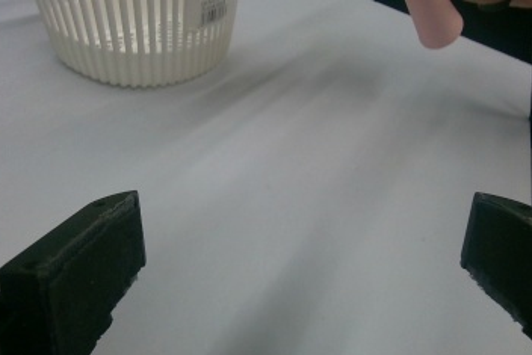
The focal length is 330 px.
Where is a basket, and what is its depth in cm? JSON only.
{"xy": [136, 43], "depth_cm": 21.9}
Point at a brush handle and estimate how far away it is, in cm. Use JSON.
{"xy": [434, 14], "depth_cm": 22.5}
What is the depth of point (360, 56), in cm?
37.4
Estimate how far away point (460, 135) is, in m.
0.306
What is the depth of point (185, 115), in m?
0.242
